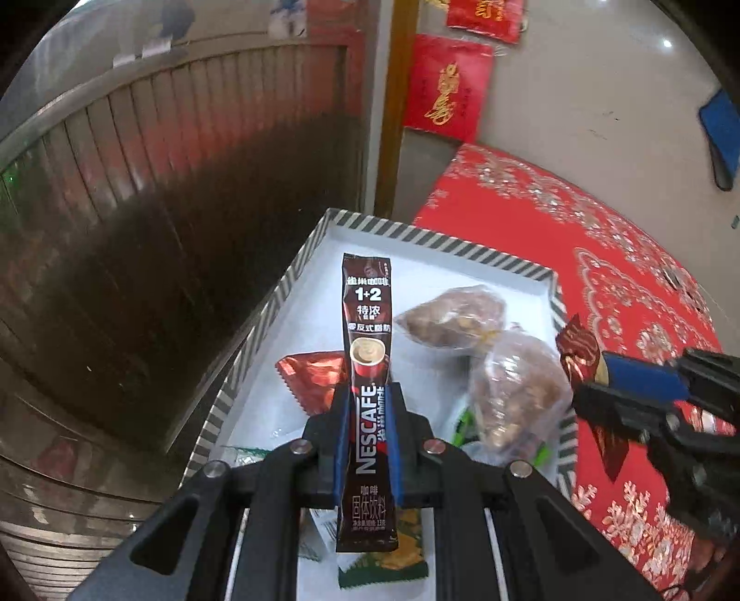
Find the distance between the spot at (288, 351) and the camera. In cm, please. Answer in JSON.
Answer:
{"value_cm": 19.9}
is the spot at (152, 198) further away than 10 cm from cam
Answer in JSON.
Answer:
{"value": true}
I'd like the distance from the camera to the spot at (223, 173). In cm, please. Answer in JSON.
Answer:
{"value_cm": 27.0}
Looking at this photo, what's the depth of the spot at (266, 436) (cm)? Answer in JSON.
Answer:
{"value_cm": 16.2}
